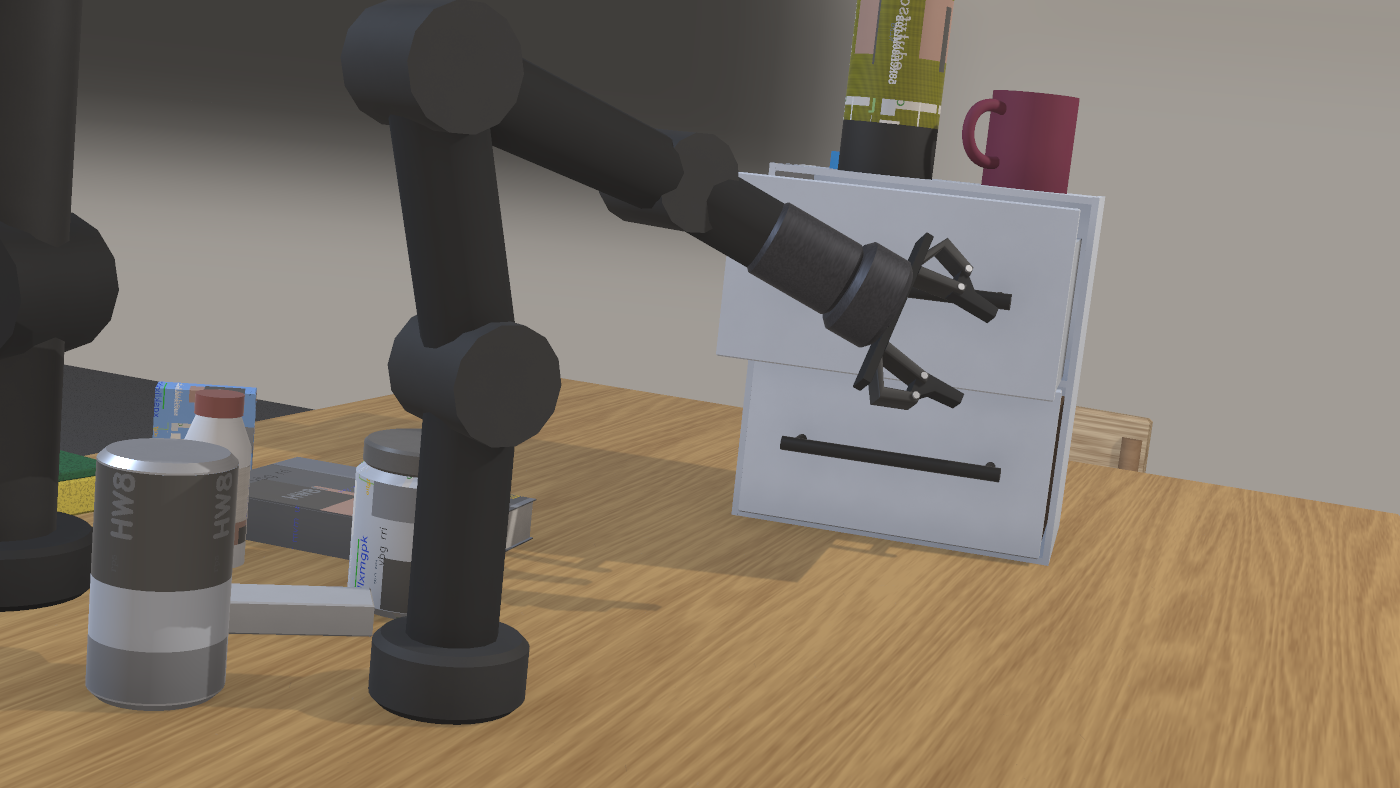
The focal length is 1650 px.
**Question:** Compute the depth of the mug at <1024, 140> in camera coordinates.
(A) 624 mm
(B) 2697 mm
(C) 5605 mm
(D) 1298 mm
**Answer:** D

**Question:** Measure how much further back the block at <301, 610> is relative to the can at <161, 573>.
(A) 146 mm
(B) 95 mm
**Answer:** A

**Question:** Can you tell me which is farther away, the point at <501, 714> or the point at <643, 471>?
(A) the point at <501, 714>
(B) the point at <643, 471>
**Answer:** B

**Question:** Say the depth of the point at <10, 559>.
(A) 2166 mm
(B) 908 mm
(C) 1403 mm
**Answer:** B

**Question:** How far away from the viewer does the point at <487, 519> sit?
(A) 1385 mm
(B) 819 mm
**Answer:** B

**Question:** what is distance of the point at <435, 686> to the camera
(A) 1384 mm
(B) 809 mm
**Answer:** B

